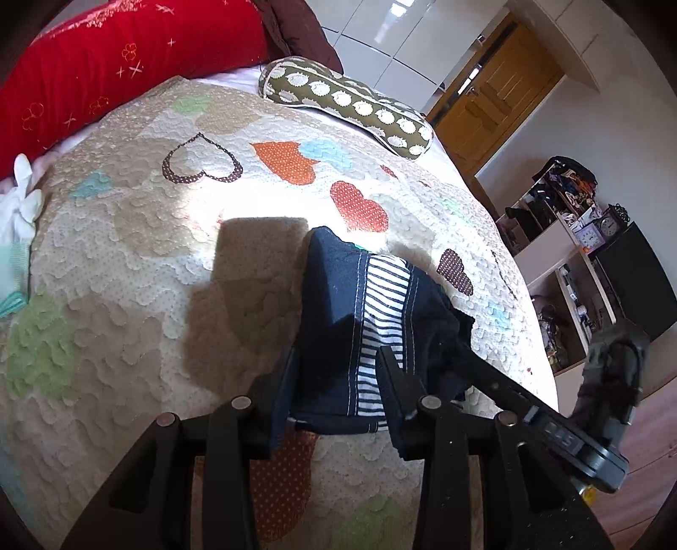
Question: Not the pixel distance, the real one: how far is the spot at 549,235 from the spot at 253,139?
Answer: 70.2 in

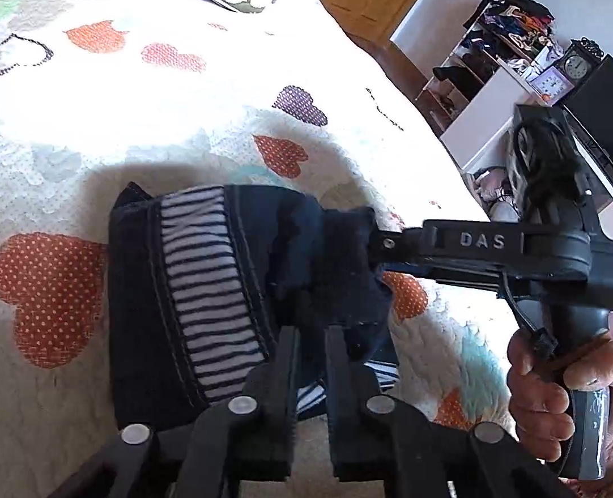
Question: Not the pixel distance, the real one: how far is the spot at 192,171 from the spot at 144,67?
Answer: 6.8 in

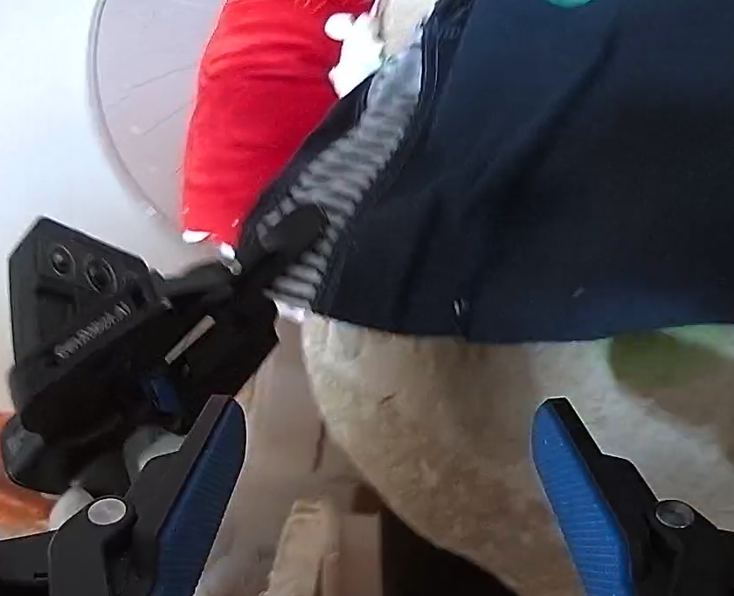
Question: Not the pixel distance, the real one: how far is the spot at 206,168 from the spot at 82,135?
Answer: 39.7 in

